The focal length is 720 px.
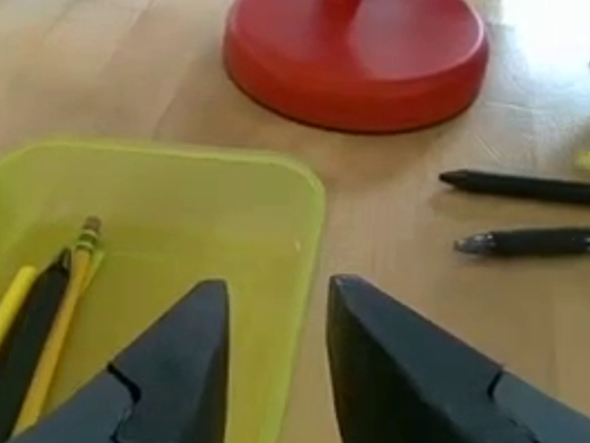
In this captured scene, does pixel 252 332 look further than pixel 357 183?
No

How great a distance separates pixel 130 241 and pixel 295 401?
0.330 feet

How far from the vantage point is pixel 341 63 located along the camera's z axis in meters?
0.379

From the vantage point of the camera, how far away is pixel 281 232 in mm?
320

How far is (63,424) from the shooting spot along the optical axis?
6.3 cm

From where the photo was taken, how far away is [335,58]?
0.381m

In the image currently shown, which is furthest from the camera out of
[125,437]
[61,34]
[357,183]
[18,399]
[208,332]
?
[61,34]

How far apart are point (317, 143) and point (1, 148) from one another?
0.160 metres

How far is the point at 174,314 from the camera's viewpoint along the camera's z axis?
0.092m

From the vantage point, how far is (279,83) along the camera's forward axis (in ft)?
1.228

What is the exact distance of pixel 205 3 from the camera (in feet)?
1.535

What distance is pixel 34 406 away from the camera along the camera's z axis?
0.242 meters

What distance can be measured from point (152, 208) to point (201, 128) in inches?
2.90

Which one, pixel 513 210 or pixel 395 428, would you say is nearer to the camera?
pixel 395 428

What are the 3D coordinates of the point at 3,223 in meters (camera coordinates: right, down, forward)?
(-0.124, 0.001, 0.294)

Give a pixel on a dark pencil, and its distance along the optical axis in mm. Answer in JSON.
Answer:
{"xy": [27, 332], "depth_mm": 261}

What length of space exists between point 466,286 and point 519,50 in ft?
0.675

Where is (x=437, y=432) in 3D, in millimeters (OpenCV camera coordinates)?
(13, 19, 69)
